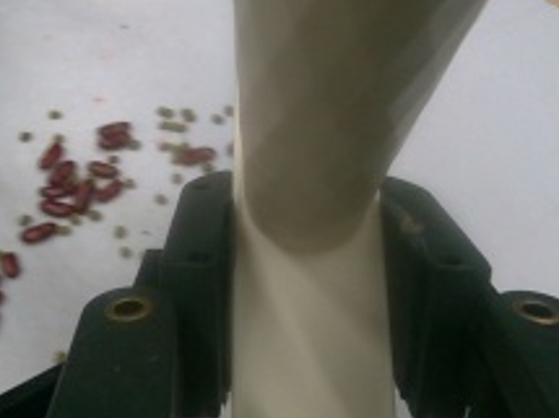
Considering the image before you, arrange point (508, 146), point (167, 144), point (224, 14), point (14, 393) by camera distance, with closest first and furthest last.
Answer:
point (14, 393)
point (167, 144)
point (508, 146)
point (224, 14)

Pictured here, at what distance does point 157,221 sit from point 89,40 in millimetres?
134

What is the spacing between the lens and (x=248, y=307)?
3.53 inches

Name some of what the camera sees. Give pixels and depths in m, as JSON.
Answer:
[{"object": "brush", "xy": [318, 115], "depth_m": 0.073}]

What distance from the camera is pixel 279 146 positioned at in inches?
3.16

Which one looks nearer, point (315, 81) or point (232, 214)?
point (315, 81)

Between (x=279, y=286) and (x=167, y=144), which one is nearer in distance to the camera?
(x=279, y=286)

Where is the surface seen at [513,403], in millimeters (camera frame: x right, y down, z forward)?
(26, 22, 65)

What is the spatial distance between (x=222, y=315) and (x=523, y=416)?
0.040m

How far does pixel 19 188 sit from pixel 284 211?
0.200 metres

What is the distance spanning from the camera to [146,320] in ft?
0.229

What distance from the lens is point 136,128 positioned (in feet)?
0.924

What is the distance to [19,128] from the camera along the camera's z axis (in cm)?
27.2

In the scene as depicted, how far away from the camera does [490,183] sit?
291 mm

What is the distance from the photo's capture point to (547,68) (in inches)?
13.99

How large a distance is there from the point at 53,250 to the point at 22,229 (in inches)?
0.72

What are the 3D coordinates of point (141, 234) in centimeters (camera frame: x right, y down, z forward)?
(-6.0, 1.1, 24.4)

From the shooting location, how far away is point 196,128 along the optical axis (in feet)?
0.940
